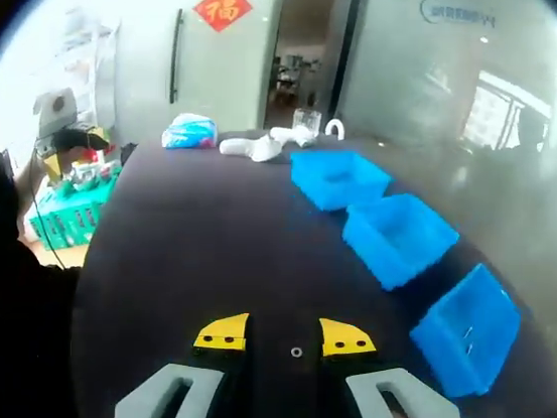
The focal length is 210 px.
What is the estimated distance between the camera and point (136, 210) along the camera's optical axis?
0.926 ft

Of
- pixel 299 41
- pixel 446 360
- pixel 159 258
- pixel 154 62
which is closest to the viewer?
pixel 446 360

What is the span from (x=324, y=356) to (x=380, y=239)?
0.184 meters

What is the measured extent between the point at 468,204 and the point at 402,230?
36.9 centimetres

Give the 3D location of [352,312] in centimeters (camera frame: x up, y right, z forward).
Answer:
(-10.9, 7.7, 19.6)

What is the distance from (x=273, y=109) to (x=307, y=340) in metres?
1.760

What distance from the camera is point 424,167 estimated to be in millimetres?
554

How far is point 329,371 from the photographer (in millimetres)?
58

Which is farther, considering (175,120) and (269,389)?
(175,120)

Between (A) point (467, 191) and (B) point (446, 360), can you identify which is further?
(A) point (467, 191)

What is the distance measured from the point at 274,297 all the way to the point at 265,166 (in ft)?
0.971

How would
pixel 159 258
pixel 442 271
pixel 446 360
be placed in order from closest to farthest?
pixel 446 360, pixel 159 258, pixel 442 271

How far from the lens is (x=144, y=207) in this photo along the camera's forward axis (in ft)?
0.946

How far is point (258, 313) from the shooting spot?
0.616ft

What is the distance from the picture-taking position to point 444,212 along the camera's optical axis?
40.8 cm

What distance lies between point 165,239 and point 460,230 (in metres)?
0.575

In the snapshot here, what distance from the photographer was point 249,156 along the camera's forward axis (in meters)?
0.467

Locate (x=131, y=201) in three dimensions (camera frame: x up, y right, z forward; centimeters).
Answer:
(1.5, -24.6, 29.5)

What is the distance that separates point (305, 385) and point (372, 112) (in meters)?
0.723

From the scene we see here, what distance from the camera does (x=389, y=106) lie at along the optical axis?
1.745ft

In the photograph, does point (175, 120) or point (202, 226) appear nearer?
point (202, 226)

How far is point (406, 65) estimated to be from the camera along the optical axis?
429 millimetres

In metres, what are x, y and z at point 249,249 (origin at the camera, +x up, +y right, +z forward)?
(-0.049, -0.036, 0.254)
